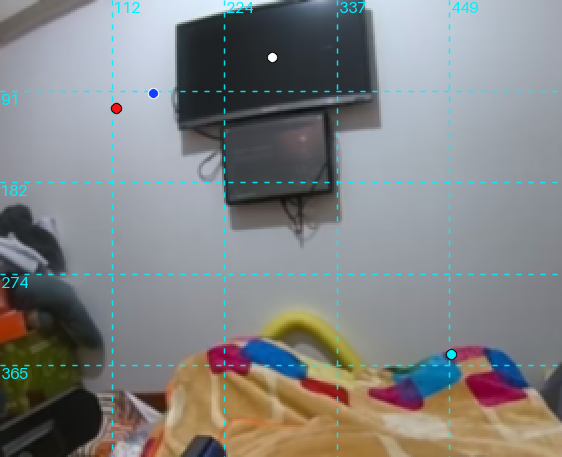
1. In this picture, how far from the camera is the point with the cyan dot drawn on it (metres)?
Roughly 0.98 meters from the viewpoint.
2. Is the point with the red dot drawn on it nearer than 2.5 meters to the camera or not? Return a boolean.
True
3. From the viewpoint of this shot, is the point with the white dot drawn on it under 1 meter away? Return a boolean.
False
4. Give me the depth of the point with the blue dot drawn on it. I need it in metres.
Somewhere near 1.87 meters.
